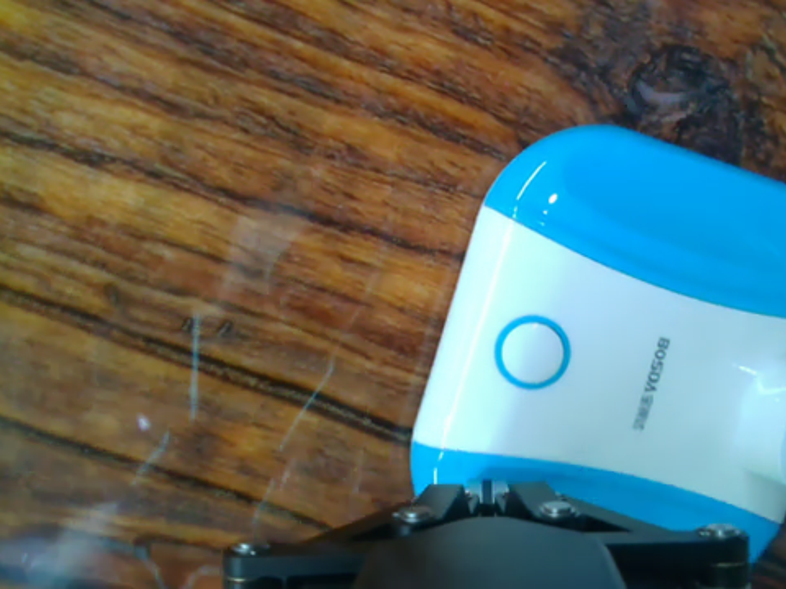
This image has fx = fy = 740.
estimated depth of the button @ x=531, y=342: 0.26 meters
